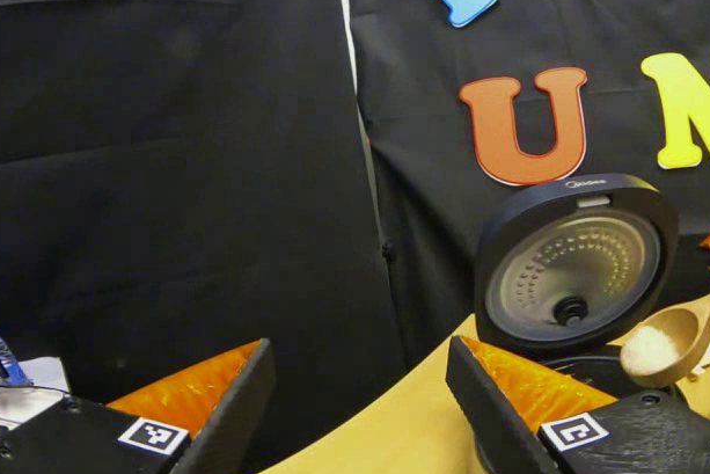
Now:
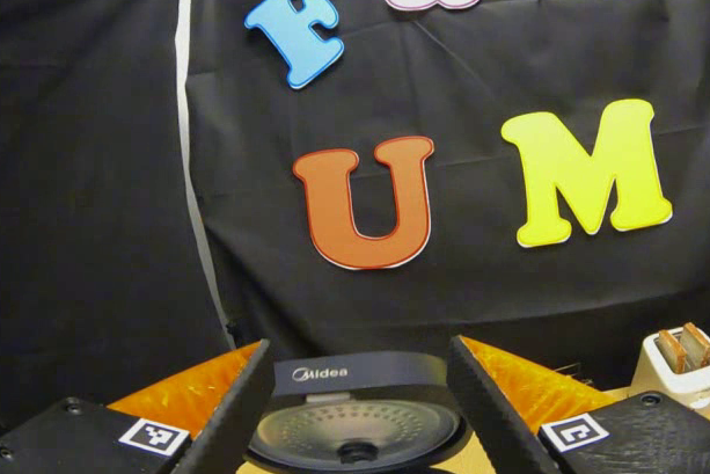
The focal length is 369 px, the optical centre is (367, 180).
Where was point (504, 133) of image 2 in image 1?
[644, 69]
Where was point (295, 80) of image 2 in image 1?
[457, 20]
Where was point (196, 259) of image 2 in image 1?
[363, 178]
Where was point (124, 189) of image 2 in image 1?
[299, 111]
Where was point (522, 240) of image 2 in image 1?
[662, 162]
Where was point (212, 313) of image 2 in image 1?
[373, 231]
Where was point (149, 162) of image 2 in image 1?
[322, 89]
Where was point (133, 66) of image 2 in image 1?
[301, 6]
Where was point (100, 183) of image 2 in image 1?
[277, 104]
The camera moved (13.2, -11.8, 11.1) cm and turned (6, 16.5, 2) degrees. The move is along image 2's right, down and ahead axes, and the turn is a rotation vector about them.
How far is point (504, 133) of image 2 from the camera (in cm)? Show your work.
Match in image 1: (644, 69)
Lens distortion: too large to triangulate
Depth by eye ≈ 68.0 cm
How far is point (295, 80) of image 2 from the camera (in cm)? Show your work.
Match in image 1: (457, 20)
Lens distortion: too large to triangulate
Depth by eye ≈ 84.1 cm
